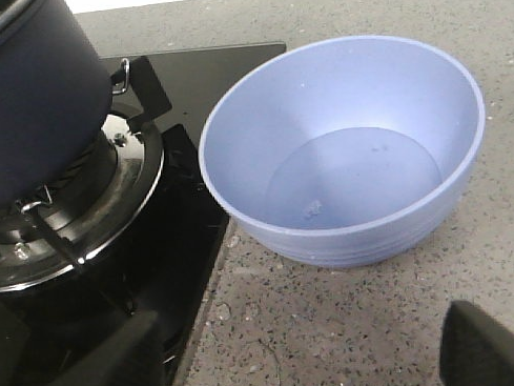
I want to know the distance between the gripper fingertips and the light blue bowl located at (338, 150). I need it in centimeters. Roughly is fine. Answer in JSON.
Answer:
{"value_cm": 22}
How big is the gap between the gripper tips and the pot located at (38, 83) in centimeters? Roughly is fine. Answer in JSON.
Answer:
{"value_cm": 23}
